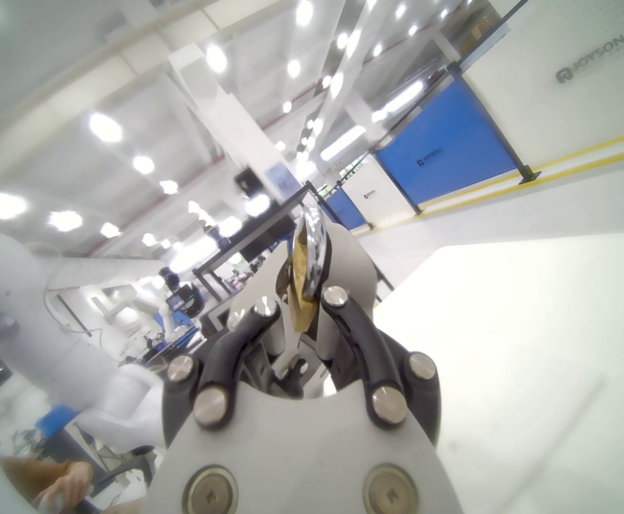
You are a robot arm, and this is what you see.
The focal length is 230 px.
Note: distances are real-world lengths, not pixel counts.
1. Between the point at (449, 226) and the point at (81, 266), what's the distance?
~5.98 m
2. Report the point-to-point distance between the point at (137, 113) and the point at (103, 150).
~0.71 m
3. the point at (69, 303) vs the point at (81, 30), which is further away
the point at (69, 303)
